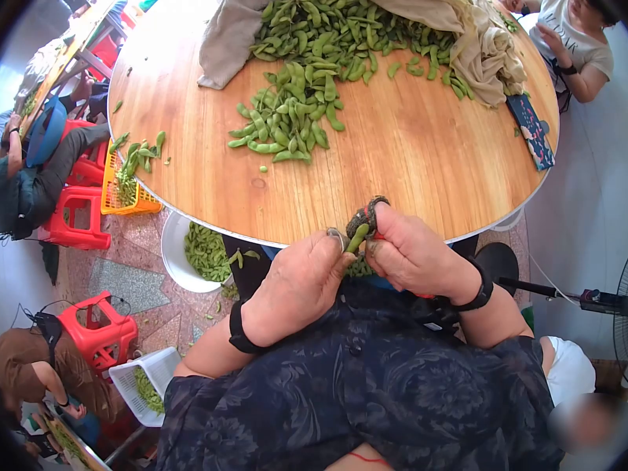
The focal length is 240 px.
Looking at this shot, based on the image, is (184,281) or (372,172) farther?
(184,281)

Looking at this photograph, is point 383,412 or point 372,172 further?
point 372,172

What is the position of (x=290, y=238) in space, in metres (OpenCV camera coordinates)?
(-0.028, 0.004, 0.294)

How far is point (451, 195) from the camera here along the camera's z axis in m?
0.289

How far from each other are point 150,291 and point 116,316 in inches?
11.55

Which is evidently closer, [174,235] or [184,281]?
[184,281]

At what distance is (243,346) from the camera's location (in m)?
0.233

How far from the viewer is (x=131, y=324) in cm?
103.6

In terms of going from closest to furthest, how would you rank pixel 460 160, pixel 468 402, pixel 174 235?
1. pixel 468 402
2. pixel 460 160
3. pixel 174 235

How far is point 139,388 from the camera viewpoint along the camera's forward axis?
0.861 meters

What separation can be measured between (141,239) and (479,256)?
1791 millimetres

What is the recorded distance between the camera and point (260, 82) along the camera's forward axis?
0.302 meters

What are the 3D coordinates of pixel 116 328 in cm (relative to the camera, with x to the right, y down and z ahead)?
(-109.3, 50.5, 91.1)

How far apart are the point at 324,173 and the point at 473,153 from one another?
0.756 feet

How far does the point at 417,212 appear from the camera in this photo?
28.9 cm

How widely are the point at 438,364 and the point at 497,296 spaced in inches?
4.56

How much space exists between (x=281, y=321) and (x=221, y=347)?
10.1 cm

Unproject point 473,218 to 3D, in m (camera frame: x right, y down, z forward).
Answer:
(0.225, -0.025, 0.286)

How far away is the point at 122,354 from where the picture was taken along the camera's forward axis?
914 mm

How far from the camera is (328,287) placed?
230mm

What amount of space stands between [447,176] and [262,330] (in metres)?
0.304

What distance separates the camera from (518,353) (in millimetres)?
181

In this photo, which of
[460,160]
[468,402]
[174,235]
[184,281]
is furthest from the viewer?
[174,235]
